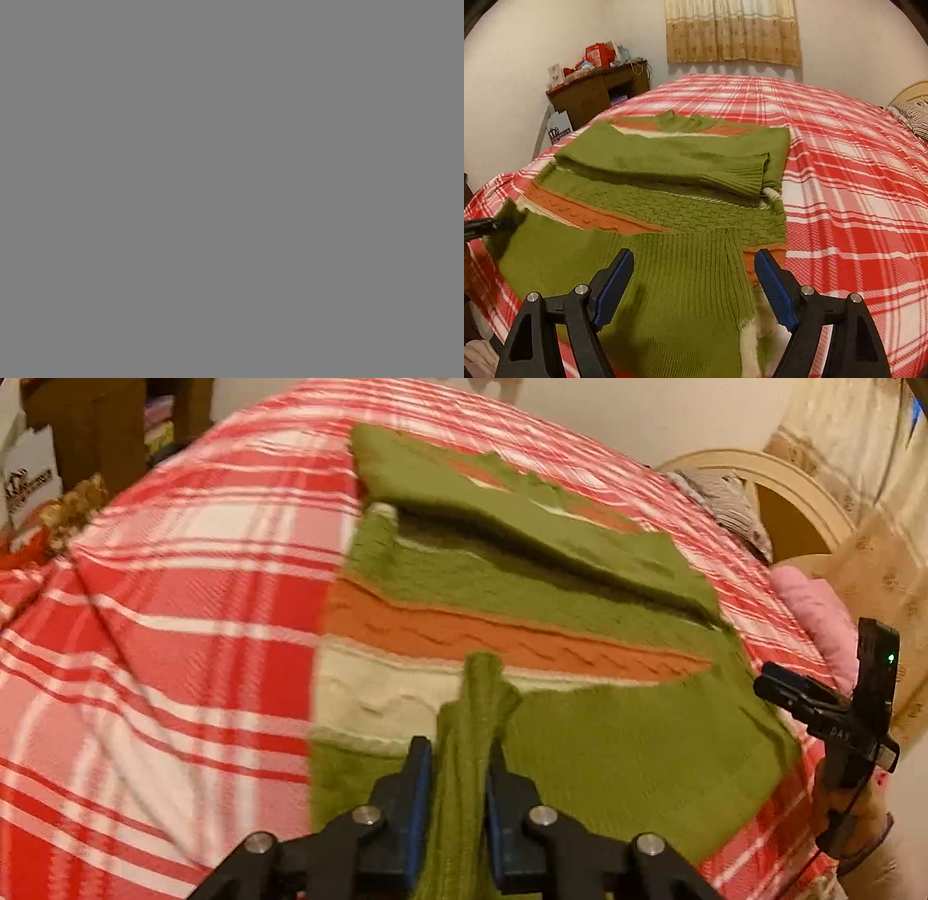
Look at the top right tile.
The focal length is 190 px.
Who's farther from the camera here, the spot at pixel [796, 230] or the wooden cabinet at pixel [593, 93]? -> The wooden cabinet at pixel [593, 93] is further away.
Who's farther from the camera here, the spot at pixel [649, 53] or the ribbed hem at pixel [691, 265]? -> The spot at pixel [649, 53] is further away.
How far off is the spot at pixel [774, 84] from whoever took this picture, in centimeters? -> It's about 79.1 centimeters away.
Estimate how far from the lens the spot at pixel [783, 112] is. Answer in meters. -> The spot at pixel [783, 112] sits about 0.421 meters away.
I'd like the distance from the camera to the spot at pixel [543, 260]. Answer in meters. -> The camera is 0.141 meters from the spot at pixel [543, 260].
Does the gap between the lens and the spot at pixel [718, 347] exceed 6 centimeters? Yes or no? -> Yes
